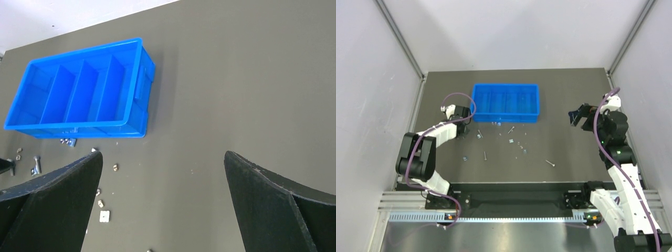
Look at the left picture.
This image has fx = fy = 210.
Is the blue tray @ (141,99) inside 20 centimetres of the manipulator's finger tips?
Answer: no
